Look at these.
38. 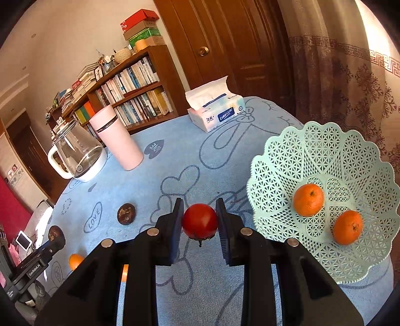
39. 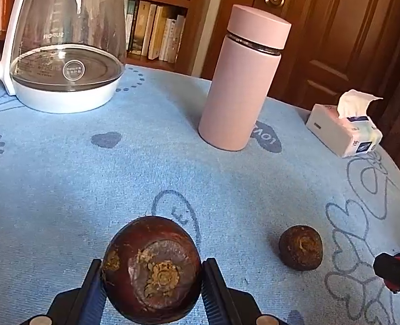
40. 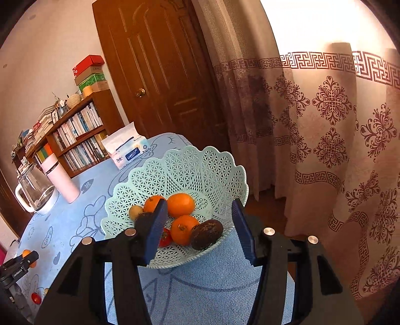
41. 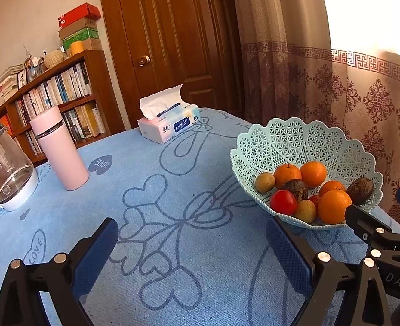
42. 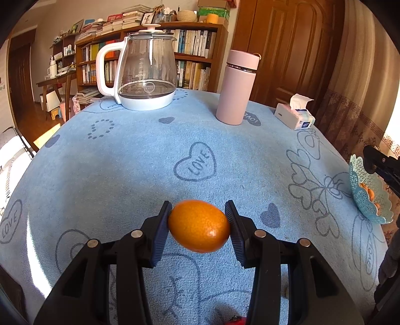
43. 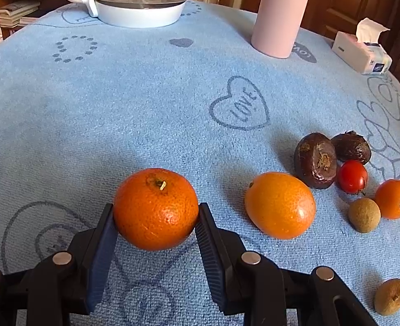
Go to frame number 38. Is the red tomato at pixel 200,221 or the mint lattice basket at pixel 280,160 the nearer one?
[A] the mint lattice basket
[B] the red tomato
B
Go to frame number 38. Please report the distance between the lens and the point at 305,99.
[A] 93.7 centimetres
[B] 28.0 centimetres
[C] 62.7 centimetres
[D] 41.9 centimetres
C
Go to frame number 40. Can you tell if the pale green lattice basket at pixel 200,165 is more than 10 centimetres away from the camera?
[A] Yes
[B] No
A
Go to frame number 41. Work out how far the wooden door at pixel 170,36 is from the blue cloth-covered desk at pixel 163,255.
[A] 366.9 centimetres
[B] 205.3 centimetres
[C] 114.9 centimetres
C
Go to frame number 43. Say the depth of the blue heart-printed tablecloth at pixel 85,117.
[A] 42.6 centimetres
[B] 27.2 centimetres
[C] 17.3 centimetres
C
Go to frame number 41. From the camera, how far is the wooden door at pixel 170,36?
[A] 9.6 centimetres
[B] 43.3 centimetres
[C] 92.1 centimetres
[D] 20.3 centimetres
C
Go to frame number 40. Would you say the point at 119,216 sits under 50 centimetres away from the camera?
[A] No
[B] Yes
B
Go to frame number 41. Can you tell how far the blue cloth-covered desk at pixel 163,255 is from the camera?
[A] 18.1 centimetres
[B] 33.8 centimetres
A
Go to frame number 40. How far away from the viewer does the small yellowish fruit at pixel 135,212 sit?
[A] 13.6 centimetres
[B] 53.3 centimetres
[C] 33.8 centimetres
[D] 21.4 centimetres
D
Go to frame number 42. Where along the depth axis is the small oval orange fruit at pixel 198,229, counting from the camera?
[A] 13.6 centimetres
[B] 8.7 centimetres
B
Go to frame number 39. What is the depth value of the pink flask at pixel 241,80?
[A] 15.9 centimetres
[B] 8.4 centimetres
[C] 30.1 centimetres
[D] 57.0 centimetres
C
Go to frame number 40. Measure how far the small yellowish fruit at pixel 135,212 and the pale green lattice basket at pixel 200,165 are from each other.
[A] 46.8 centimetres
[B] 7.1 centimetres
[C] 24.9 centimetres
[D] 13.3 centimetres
D
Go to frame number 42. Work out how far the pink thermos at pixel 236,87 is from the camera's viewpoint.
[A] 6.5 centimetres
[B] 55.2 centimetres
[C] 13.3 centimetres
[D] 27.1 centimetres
D
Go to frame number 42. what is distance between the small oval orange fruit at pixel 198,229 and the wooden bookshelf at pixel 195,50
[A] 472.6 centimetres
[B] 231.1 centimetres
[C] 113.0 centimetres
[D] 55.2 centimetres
C
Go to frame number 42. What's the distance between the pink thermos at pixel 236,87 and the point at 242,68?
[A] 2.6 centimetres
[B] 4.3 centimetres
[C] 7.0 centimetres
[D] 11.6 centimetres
B
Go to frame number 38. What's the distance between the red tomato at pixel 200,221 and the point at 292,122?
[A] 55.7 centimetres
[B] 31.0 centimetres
B
